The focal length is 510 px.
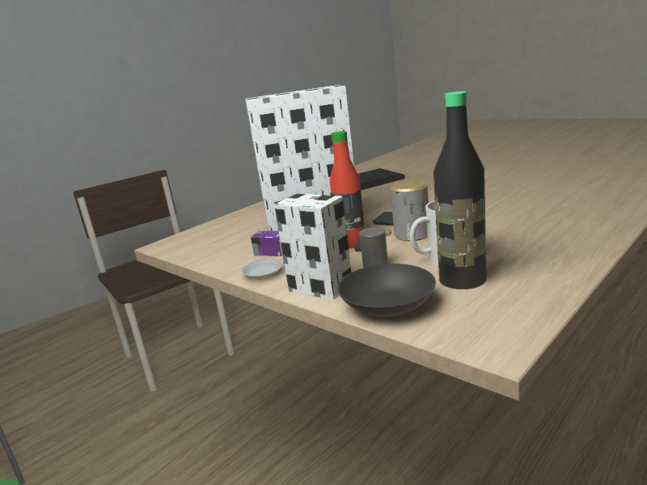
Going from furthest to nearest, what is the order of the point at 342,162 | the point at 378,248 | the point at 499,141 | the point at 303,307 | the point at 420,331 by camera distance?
the point at 499,141
the point at 342,162
the point at 378,248
the point at 303,307
the point at 420,331

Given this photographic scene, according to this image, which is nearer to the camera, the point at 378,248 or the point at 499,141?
the point at 378,248

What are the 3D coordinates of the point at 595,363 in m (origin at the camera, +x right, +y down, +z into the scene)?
(1.076, 0.478, 2.032)

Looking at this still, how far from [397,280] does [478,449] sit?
112.2 centimetres

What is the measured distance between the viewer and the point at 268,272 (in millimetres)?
979

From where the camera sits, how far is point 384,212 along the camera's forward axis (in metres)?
1.208

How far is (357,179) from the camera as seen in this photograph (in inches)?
39.76

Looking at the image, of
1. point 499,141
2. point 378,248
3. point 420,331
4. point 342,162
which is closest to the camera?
point 420,331

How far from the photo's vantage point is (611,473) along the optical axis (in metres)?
1.543

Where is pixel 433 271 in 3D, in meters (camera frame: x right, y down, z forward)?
(0.193, 0.050, 0.898)

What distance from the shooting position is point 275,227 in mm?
1098

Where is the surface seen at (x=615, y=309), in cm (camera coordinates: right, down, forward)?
(134.9, 31.2, 237.2)

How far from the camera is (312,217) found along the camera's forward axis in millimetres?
803

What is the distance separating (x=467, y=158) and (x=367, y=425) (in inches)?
53.77

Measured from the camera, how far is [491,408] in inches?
73.58

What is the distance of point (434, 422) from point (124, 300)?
1293 mm

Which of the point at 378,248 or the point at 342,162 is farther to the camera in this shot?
the point at 342,162

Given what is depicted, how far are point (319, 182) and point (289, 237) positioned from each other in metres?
0.268

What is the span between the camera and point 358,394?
6.689ft

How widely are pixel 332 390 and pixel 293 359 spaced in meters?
0.314

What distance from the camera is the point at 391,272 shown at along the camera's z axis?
0.854 m

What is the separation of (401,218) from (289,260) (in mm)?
278
